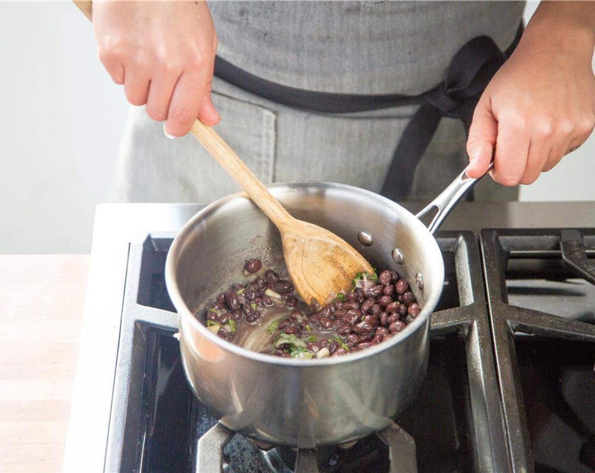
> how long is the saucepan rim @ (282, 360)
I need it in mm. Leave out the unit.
170
